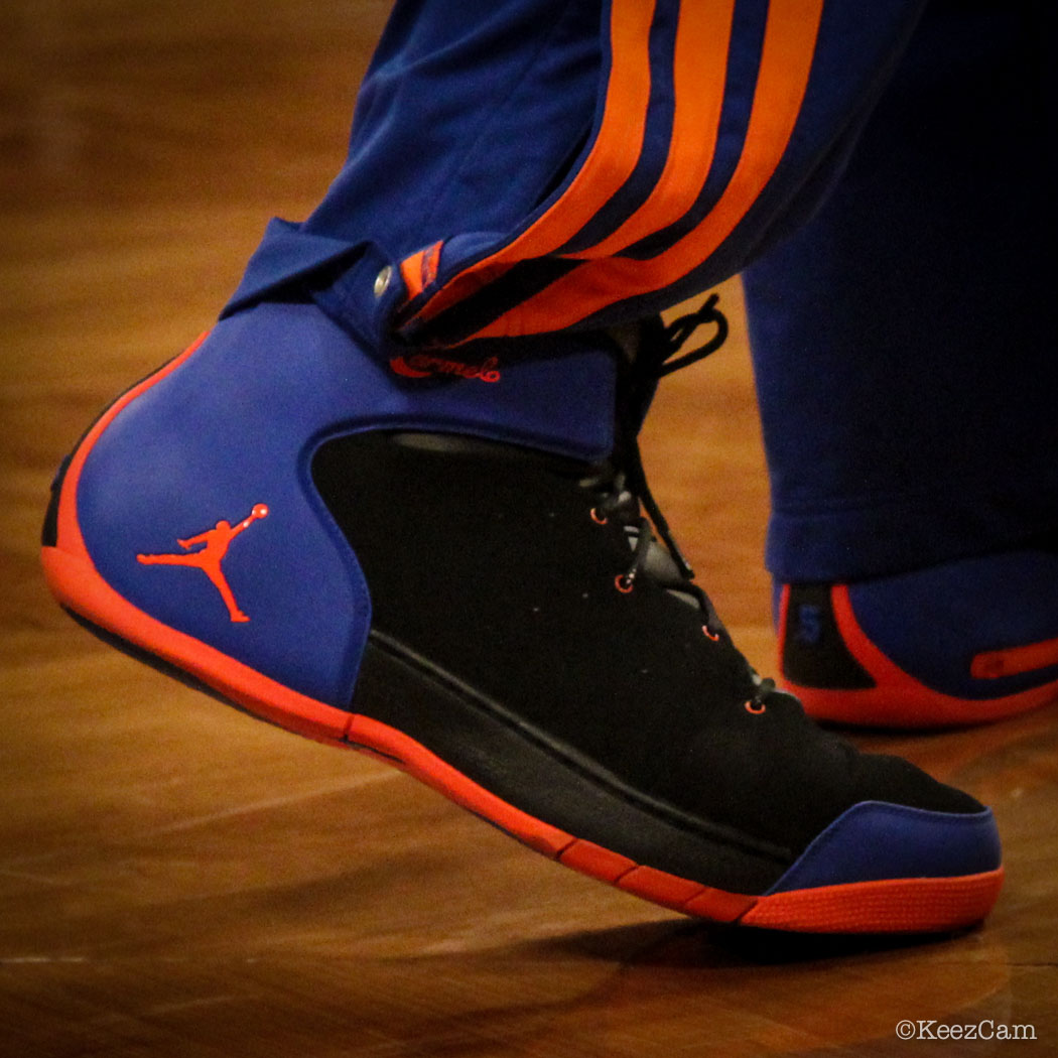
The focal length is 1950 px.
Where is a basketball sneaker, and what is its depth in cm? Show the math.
Pixel: (488, 612)
Endpoints: (125, 397), (984, 908)
Size in pixels = sqrt((984 - 125)**2 + (908 - 397)**2) = 1000 px
Physical size ~ 32.6 cm
Depth = focal length * physical size / size in pixels = 1950 * 32.6 / 1000 = 63.6 cm
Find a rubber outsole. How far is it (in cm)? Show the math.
Pixel: (516, 821)
Endpoints: (49, 584), (968, 925)
Size in pixels = sqrt((968 - 49)**2 + (925 - 584)**2) = 980 px
Physical size ~ 31.9 cm
Depth = focal length * physical size / size in pixels = 1950 * 31.9 / 980 = 63.5 cm
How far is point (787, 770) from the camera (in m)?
0.648
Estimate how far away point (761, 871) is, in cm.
63.8
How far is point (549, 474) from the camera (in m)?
0.649
